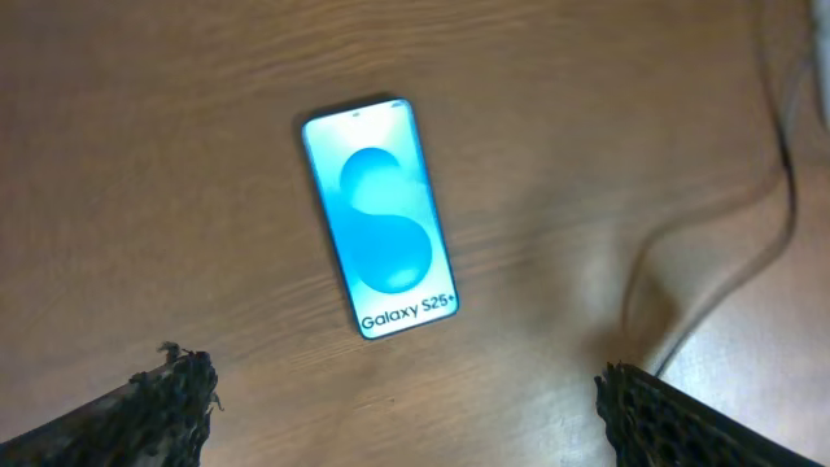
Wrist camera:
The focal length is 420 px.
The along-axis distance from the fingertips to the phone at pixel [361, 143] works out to 21.3 centimeters.
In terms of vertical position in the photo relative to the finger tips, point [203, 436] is further down.
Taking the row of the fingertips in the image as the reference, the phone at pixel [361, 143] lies above it.
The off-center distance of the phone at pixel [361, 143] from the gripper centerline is 3.7 centimeters left.
